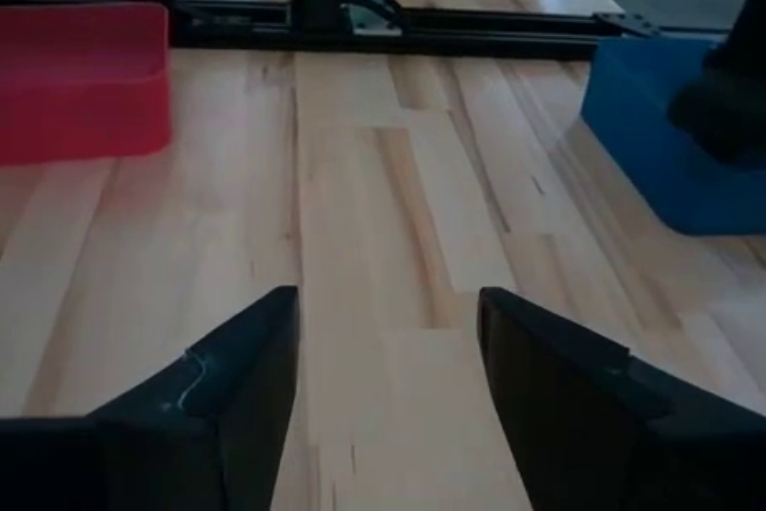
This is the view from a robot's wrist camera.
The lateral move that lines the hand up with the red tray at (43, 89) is 20 cm to the left.
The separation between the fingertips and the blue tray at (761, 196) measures 37 cm.
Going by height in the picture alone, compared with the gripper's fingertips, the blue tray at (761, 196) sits higher.
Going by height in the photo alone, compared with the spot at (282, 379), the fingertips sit higher.
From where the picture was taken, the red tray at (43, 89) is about 34 cm away.
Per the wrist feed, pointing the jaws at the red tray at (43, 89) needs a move up.
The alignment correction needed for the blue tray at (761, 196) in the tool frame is 27 cm to the right and 6 cm down.
